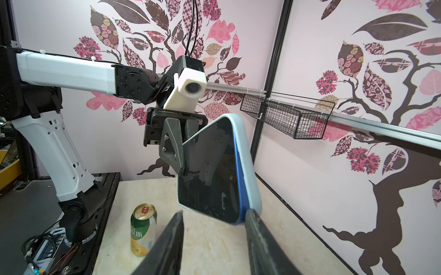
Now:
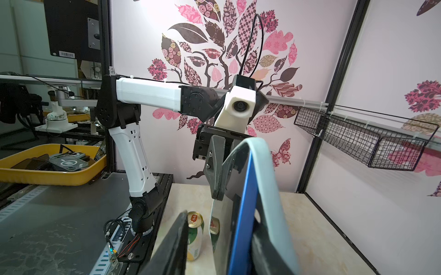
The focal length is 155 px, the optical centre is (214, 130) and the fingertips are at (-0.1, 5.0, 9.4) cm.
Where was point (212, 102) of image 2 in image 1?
[153, 83]
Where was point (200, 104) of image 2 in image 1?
[139, 84]
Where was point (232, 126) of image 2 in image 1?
[183, 107]
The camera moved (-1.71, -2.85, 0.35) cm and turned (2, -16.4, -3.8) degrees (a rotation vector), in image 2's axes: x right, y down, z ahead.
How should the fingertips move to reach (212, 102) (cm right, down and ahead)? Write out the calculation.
Same point in image 1: (153, 83)
Lens distortion: small
Corrected for the turn = (153, 83) rotated by (-2, 16.4, 3.8) degrees = (203, 89)
Parallax in y = 89 - 102 = -13 px
Pixels from centre = 89 - 130 = -41 px
Depth = (focal length * move down - pixels from centre * move ahead) / parallax = (155 * (-2.85) - (-41) * 0.35) / (-13) = (-441.75 - (-14.35)) / (-13) = -427.4 / (-13) = 32.9 cm
Right of the camera ≈ -0.3 cm
Down from the camera ≈ -5.6 cm
From the fingertips = (right, down, depth) - fingertips = (-0.3, -5.6, 32.9) - (-0.1, 5.0, 9.4) = (-0.2, -10.6, 23.5) cm
If I closed now, would that point be between the fingertips? no
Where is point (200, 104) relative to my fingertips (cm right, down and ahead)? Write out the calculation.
Same point in image 1: (139, 84)
Lens distortion: small, but non-square pixels can throw off triangulation
Estimated depth ≈ 31.3 cm
Right of the camera ≈ -2.7 cm
Down from the camera ≈ -5.0 cm
From the fingertips = (right, down, depth) - fingertips = (-2.7, -5.0, 31.3) - (-0.1, 5.0, 9.4) = (-2.6, -10.0, 21.9) cm
If I closed now, would that point be between the fingertips? no
